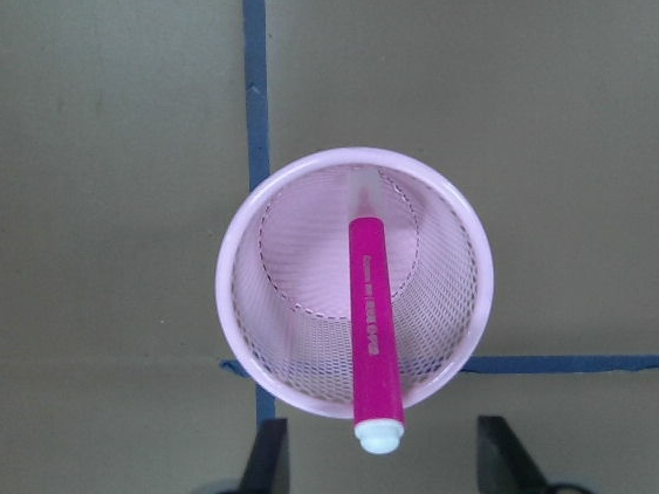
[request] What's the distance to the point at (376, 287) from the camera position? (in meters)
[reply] around 0.205 m
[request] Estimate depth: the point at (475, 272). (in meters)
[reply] around 0.178 m
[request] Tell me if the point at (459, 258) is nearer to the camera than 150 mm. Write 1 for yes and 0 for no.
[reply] 0
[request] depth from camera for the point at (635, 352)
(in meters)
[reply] around 0.289 m
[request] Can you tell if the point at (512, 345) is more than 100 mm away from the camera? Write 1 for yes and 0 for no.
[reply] 1
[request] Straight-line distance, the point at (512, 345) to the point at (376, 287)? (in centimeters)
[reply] around 11.8 cm
